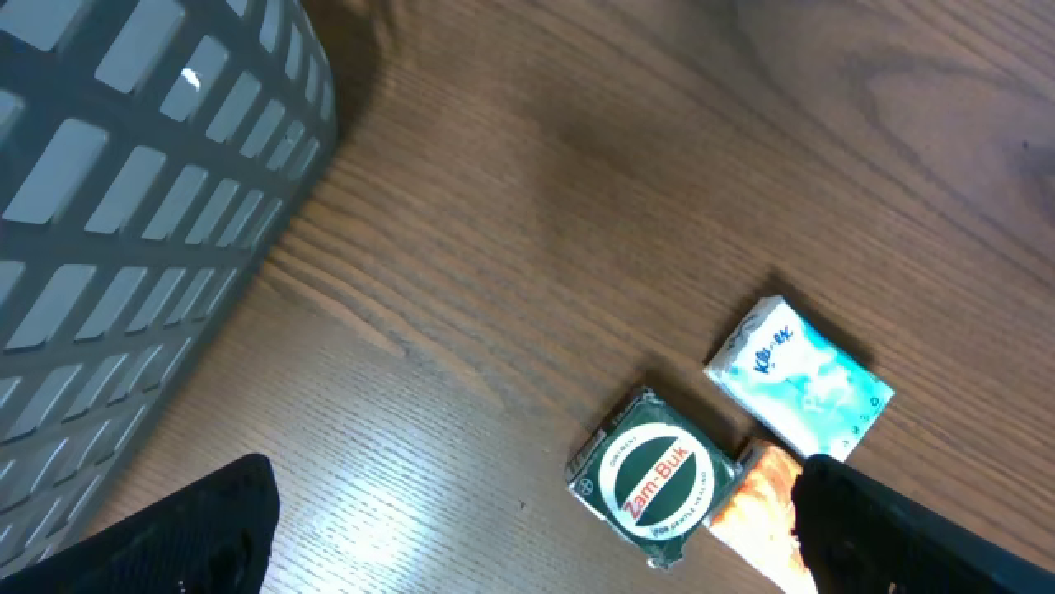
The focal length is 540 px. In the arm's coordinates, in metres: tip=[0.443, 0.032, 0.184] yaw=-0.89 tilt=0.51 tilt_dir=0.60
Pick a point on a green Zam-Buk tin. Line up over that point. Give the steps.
Green Zam-Buk tin: at (650, 472)
Going straight down, the gripper lands at: (513, 379)
Gap right in the image ≈ 0.068 m
Gap up in the image ≈ -0.042 m
Image right, in the arm's axes = (cos(yaw), sin(yaw)) = (cos(-0.89), sin(-0.89)) = (0.629, -0.777)
Image up, in the arm's axes = (-sin(yaw), cos(yaw)) = (0.777, 0.629)
Move = gap right × image right + gap up × image up = 0.068 × (0.629, -0.777) + (-0.042) × (0.777, 0.629) = (0.010, -0.079) m
New position = tip + move = (0.443, 0.032) + (0.010, -0.079) = (0.453, -0.047) m
Length of the move = √(0.010² + (-0.079)²) = 0.080 m
Lined up to begin with (within 0.02 m)? 0.080 ≥ 0.02, so no
